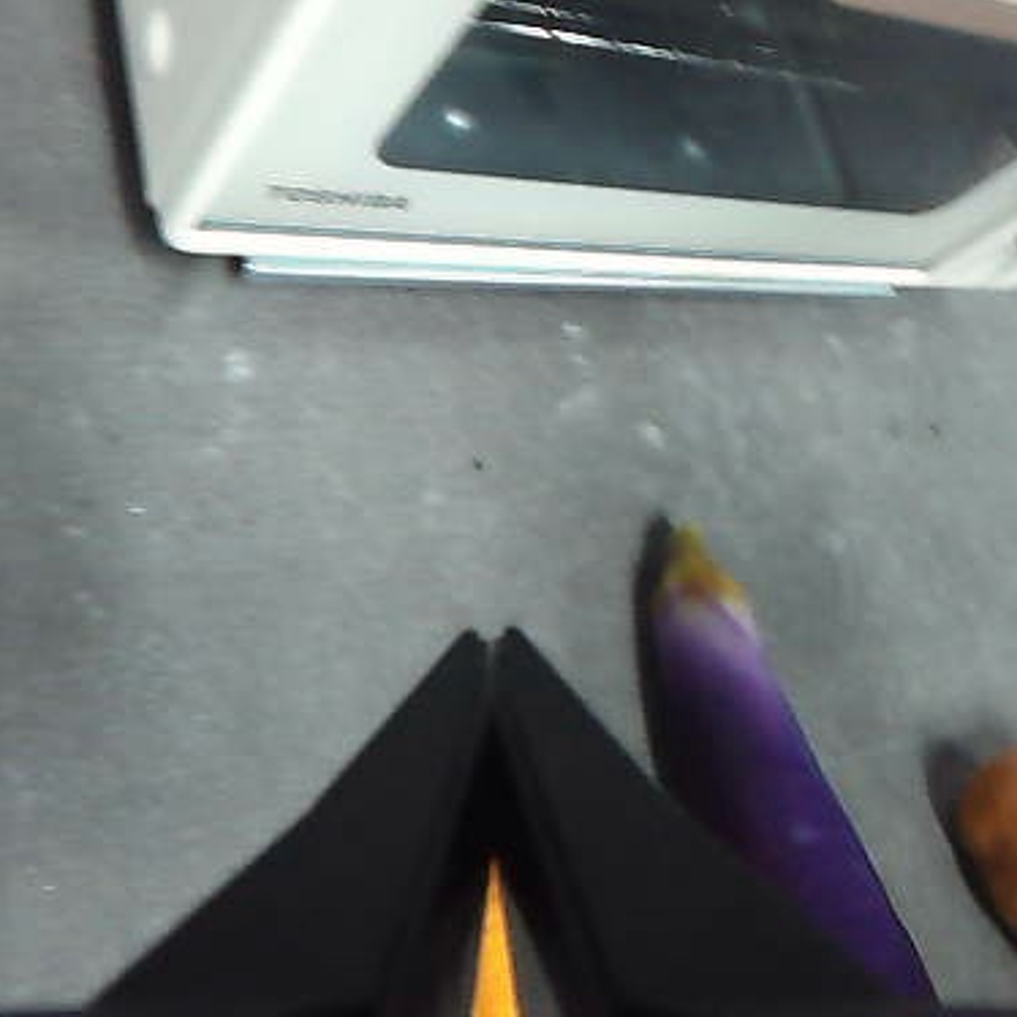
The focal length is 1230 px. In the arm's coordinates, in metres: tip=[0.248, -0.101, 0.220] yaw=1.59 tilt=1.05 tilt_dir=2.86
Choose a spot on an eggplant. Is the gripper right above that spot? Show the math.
Eggplant: pixel (770, 757)
Where the gripper would land: (81, 982)
Offset right in the image ≈ 0.167 m
Offset up in the image ≈ 0.061 m
Image right, in the arm's axes = (cos(yaw), sin(yaw)) = (cos(1.59), sin(1.59)) = (-0.019, 1.000)
Image up, in the arm's axes = (-sin(yaw), cos(yaw)) = (-1.000, -0.019)
Move = offset right * image right + offset up * image up = 0.167 * (-0.019, 1.000) + 0.061 * (-1.000, -0.019) = (-0.064, 0.166) m
Target = tip + move = (0.248, -0.101) + (-0.064, 0.166) = (0.184, 0.065) m
Distance to move = sqrt((-0.064)^2 + 0.166^2) = 0.178 m
Lined up (within 0.02 m)? 0.178 >= 0.02, so no
